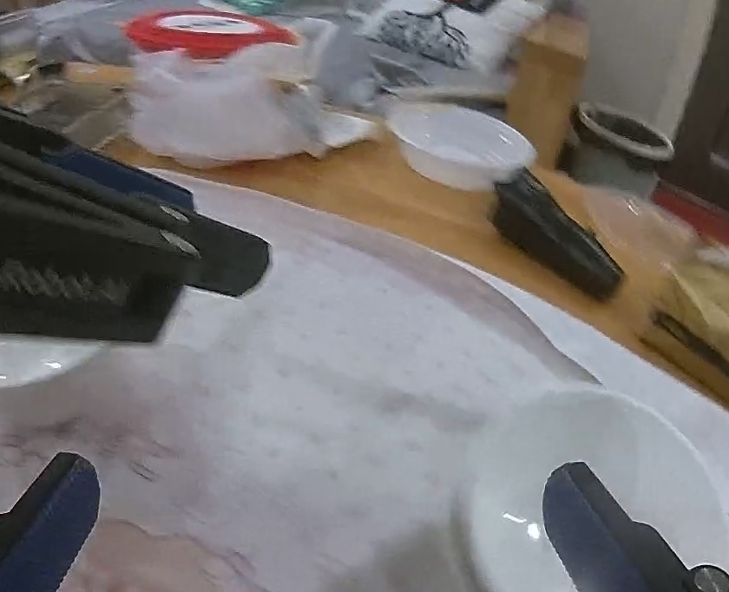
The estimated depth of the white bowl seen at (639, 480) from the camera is 200 mm.
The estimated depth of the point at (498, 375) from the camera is 315 mm.
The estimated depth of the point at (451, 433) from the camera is 277 mm.
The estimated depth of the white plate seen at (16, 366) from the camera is 198 mm.
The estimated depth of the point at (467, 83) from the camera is 1132 mm.
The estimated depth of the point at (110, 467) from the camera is 226 mm.
